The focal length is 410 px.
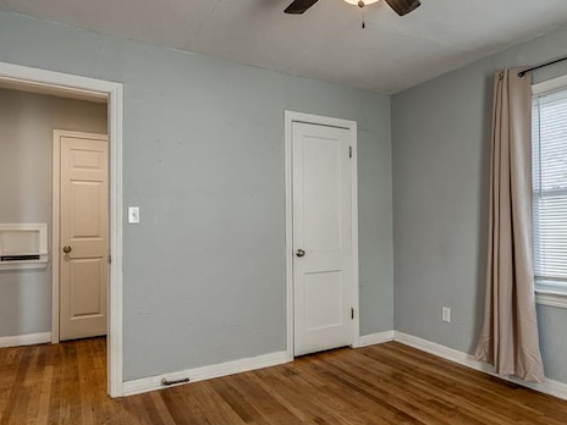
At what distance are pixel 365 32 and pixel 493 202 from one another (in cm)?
152

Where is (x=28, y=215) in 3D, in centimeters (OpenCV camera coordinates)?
(-253, 4, 434)

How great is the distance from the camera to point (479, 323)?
3.13 metres

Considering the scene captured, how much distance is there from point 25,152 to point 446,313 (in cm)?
433

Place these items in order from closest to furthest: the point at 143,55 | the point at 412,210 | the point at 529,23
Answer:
the point at 529,23 < the point at 143,55 < the point at 412,210

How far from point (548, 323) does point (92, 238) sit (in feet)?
14.2

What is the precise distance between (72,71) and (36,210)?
6.86ft

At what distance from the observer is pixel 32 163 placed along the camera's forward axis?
4.35 meters

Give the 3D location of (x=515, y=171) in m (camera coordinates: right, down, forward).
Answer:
(1.61, -0.28, 2.71)

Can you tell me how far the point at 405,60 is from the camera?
10.6 ft

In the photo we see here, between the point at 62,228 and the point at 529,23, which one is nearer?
the point at 529,23

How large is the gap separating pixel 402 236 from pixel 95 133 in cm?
342

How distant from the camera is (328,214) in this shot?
376 centimetres

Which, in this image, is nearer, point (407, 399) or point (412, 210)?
point (407, 399)

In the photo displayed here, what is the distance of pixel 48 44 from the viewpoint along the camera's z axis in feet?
9.14

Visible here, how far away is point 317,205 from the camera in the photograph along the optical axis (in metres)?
3.71

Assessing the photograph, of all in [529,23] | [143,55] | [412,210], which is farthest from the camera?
[412,210]

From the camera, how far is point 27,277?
14.1 ft

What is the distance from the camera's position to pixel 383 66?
133 inches

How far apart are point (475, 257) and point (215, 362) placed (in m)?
2.22

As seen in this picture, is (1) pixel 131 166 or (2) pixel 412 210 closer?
(1) pixel 131 166

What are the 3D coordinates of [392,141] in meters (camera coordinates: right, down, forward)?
(1.12, -0.73, 4.10)

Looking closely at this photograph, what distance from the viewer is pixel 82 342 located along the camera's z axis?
4.34 metres
